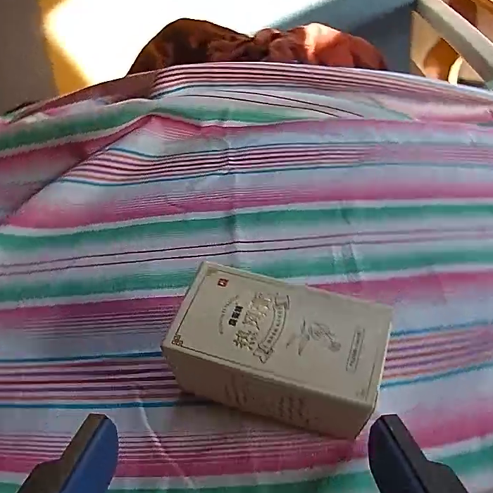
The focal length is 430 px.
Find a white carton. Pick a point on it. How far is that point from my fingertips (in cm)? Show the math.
Where the fingertips would meet: at (245, 421), depth: about 12.9 cm
White carton: at (296, 356), depth: about 18.4 cm
Forward = object depth - fingertip depth = 18.4 - 12.9 = 5.5 cm
Right of the fingertips: about 2.2 cm
Down from the fingertips: about -1.4 cm
Straight-line distance = sqrt(forward^2 + right^2 + down^2) = sqrt(5.5^2 + 2.2^2 + (-1.4)^2) = 6.1 cm
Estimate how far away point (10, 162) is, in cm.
34.5
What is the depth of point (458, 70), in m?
1.004
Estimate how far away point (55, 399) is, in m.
0.228
